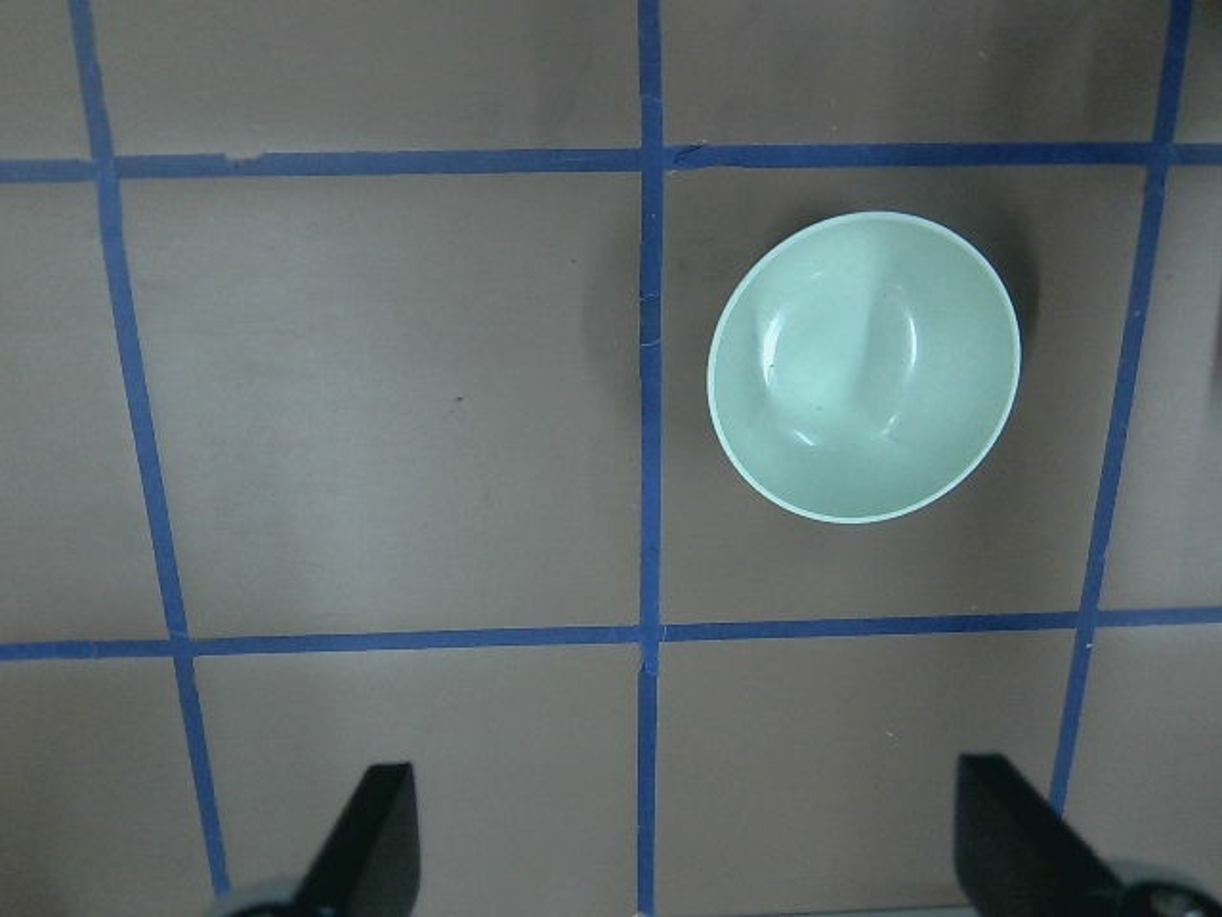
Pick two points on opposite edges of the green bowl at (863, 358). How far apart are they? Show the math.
Actual size: about 13.6 cm
Edge pixels: (749, 482), (978, 252)
Size in pixels = sqrt((978 - 749)^2 + (482 - 252)^2) = 325 px
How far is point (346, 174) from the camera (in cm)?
40.0
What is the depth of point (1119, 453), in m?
0.456
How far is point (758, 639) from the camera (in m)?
0.479
